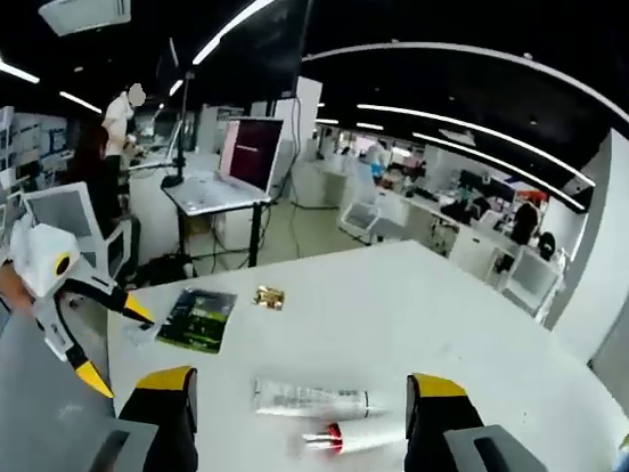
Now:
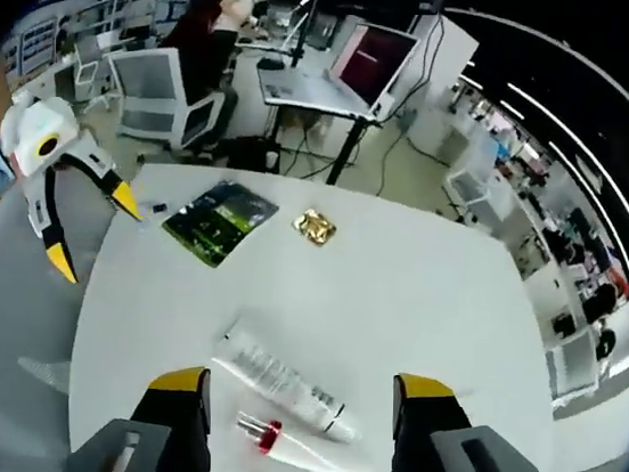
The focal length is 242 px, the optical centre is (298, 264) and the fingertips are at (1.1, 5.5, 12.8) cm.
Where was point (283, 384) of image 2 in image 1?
[316, 401]
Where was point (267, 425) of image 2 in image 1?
[327, 428]
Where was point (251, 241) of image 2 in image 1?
[231, 325]
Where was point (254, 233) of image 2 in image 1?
[230, 319]
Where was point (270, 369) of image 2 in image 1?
[302, 396]
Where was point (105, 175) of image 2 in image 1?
[112, 291]
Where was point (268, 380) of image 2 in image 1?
[305, 403]
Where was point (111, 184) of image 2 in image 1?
[120, 298]
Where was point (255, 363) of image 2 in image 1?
[289, 397]
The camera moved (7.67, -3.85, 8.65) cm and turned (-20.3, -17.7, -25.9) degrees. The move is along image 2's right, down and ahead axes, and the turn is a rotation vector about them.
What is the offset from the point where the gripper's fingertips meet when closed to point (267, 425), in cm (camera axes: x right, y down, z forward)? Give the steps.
Same point in image 1: (327, 428)
Lens distortion: large, but it has little effect on this depth
Without the rotation = (327, 428) rotated by (20.3, 17.7, 25.9) degrees = (344, 342)
Parallax in y = 342 - 425 = -83 px
Pixels from centre = 342 - 264 = 78 px
Depth = (focal length × move down - pixels from centre × move ahead) / parallax = (242 × (-3.85) - 78 × 8.65) / (-83) = (-931.7 - 674.7) / (-83) = -1606.4 / (-83) = 19.4 cm
Right of the camera ≈ -3.0 cm
Down from the camera ≈ 15.6 cm
From the fingertips = (right, down, depth) - fingertips = (-3.0, 15.6, 19.4) - (1.1, 5.5, 12.8) = (-4.1, 10.1, 6.6) cm
Would the fingertips close on that exact spot? no
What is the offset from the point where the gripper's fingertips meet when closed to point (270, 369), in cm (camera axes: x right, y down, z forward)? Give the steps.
Same point in image 1: (302, 396)
Lens distortion: too large to triangulate
Depth by eye ≈ 24.3 cm
Right of the camera ≈ -3.0 cm
Down from the camera ≈ 11.4 cm
From the fingertips = (right, down, depth) - fingertips = (-3.0, 11.4, 24.3) - (1.1, 5.5, 12.8) = (-4.1, 5.9, 11.5) cm
Would the fingertips close on that exact spot? no
